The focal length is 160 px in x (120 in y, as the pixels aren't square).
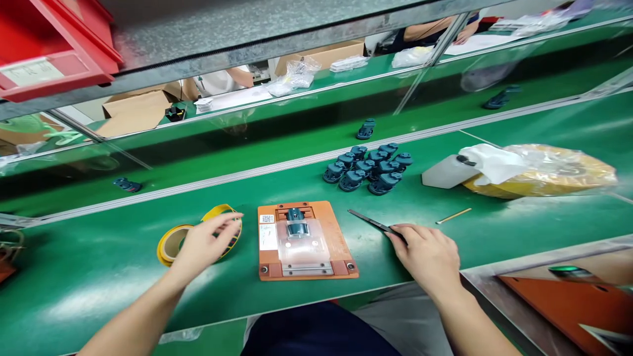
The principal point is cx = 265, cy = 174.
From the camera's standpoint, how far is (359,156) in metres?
0.43

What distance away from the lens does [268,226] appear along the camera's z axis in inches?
14.94

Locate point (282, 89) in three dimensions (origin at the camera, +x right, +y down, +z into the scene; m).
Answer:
(0.099, -0.644, 0.890)

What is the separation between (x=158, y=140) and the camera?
39.11 inches

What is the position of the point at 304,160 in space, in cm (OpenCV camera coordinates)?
(12.4, -5.8, 48.5)

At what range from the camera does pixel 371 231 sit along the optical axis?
345 millimetres

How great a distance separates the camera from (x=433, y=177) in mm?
375

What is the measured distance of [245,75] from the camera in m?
0.96

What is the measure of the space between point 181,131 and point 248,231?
93.6 cm

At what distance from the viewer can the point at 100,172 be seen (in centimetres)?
123.2

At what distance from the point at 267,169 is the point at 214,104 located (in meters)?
0.78

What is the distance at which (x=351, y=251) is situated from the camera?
326mm

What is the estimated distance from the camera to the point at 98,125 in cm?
114.4

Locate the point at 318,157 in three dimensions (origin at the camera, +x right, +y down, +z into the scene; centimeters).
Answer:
(17.0, -7.3, 49.0)
